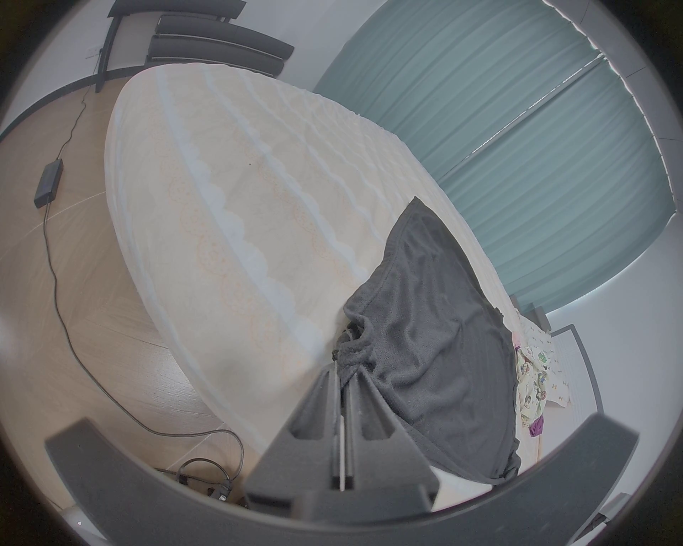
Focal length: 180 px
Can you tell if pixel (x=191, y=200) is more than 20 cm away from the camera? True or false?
False.
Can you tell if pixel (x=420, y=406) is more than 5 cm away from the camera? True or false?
True.
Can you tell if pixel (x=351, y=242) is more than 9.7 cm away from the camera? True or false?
True.
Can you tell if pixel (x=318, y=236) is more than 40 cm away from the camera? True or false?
False.
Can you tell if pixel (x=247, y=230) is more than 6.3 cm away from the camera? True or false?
True.
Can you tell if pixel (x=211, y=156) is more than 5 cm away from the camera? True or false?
True.
